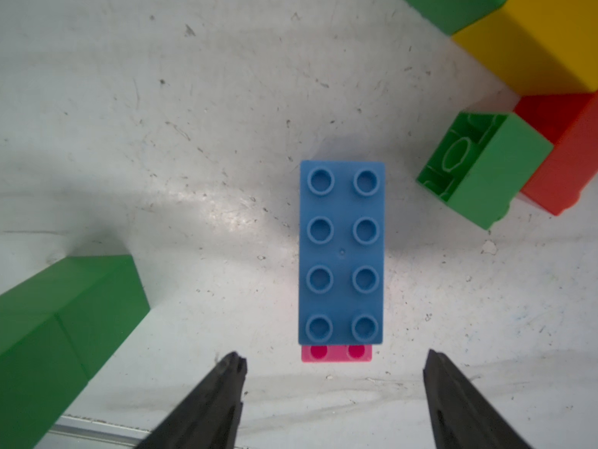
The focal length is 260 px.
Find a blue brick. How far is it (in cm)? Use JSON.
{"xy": [342, 214], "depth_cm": 9.0}
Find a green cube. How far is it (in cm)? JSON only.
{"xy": [492, 150], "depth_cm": 8.2}
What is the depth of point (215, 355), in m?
0.146
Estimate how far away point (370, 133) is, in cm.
10.9
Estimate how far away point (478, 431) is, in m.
0.063
